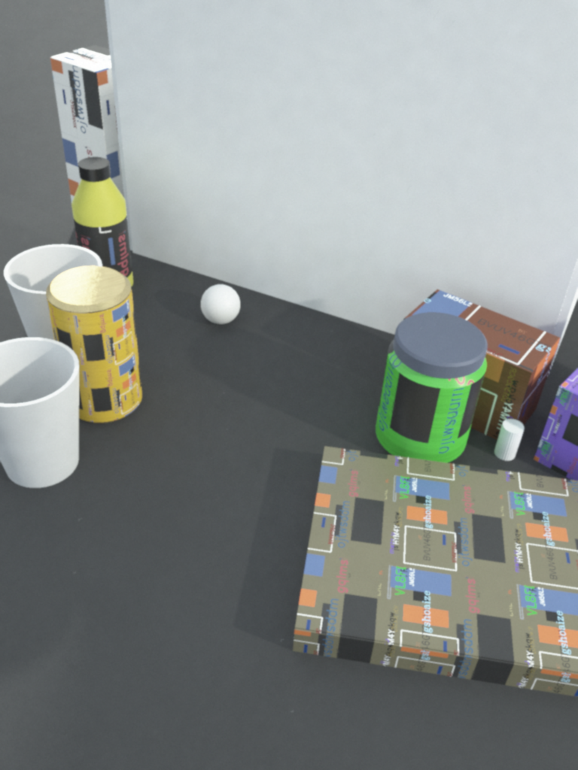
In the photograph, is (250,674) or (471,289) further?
(471,289)

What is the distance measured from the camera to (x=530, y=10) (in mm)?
560

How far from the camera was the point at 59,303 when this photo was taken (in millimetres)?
583

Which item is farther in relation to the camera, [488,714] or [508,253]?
[508,253]

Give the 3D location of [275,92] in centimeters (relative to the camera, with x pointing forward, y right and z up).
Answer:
(68.9, -1.3, 26.5)

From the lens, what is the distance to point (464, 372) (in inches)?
22.54

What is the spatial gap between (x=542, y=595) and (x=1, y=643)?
0.36 m

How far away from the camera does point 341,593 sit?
0.50m

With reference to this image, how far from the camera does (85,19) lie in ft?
5.35

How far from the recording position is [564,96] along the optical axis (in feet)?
1.91

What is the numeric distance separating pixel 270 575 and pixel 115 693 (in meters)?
0.13

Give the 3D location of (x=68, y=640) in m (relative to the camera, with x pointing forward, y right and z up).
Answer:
(0.496, -0.144, -0.167)

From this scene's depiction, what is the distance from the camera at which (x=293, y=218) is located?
75.6 cm

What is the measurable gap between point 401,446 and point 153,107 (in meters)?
0.42

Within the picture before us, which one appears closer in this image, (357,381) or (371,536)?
(371,536)

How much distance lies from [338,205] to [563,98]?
222 mm

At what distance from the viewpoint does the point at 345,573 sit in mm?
516
